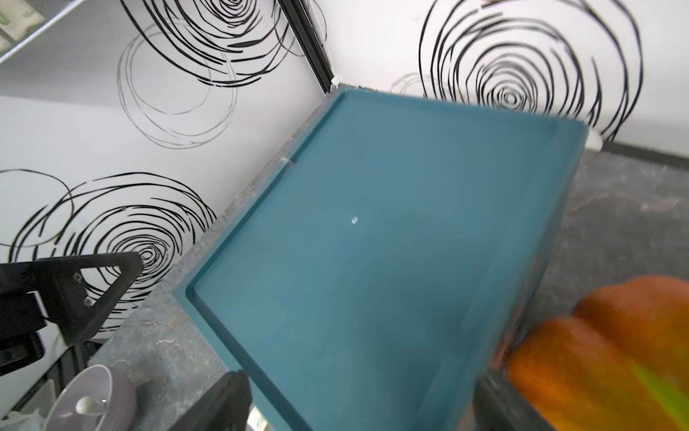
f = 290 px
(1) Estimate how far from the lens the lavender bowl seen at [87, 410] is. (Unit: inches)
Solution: 16.7 in
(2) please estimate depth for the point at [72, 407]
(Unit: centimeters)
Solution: 43.5 cm
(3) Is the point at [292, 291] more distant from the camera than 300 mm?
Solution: no
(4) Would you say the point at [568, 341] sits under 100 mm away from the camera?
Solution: no
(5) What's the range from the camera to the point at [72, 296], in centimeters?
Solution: 23.7 cm
